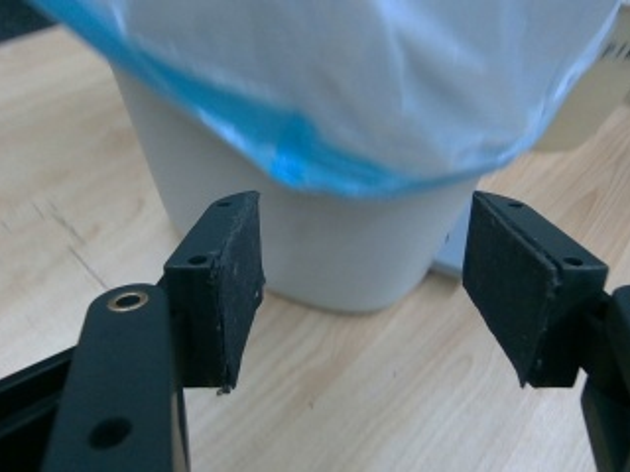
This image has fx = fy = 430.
- The spot at x=530, y=323 — depth? Answer in centimetres. Tell me briefly.
- Close to 8 cm.
- Work out how far the spot at x=32, y=24 is from the camera's viewpoint. Answer in centimetres. Tell me briefly.
- 158 cm, roughly.
- camera-to-spot at x=341, y=337 minus camera-to-spot at x=514, y=301? Answer in centimetres. Tell me briefly.
- Roughly 16 cm farther from the camera.
- What's the spatial distance between the spot at x=341, y=337 and the spot at x=32, y=24? Answer in centimetres. Tell me briefly.
- Straight line: 188 cm.
- Please tell me whether the spot at x=627, y=351 or the spot at x=28, y=297 is farther from the camera. Tell me briefly.
- I'd go with the spot at x=28, y=297.
- In this picture, how far from the camera is the spot at x=262, y=335? Answer in centimetres. Tell me briefly.
- The camera is 25 cm from the spot at x=262, y=335.
- How far is the spot at x=530, y=323 away from the spot at x=28, y=297? Answer in centimetres. Tell me briefly.
- About 27 cm apart.
